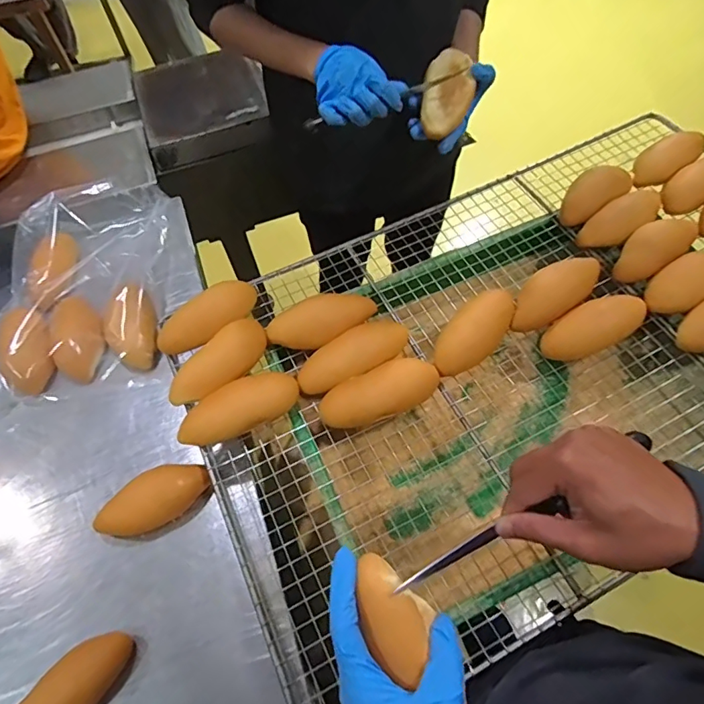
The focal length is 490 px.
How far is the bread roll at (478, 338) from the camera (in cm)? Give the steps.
Edge pixels: (437, 369), (511, 295)
Physical span ≈ 13.4 cm
Span in pixels = sqrt((511 - 437)^2 + (369 - 295)^2) = 105 px
Distance = focal length * physical span / span in pixels = 490 * 13.4 / 105 = 62.5 cm
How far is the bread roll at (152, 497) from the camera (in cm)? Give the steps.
Edge pixels: (94, 529), (207, 470)
Physical span ≈ 15.5 cm
Span in pixels = sqrt((207 - 94)^2 + (529 - 470)^2) = 127 px
Distance = focal length * physical span / span in pixels = 490 * 15.5 / 127 = 59.8 cm
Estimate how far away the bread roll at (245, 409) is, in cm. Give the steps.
Edge pixels: (177, 438), (296, 379)
Physical span ≈ 16.1 cm
Span in pixels = sqrt((296 - 177)^2 + (438 - 379)^2) = 133 px
Distance = focal length * physical span / span in pixels = 490 * 16.1 / 133 = 59.3 cm
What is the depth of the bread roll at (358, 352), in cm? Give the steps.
Edge pixels: (298, 382), (406, 328)
Physical span ≈ 14.8 cm
Span in pixels = sqrt((406 - 298)^2 + (382 - 328)^2) = 121 px
Distance = focal length * physical span / span in pixels = 490 * 14.8 / 121 = 59.9 cm
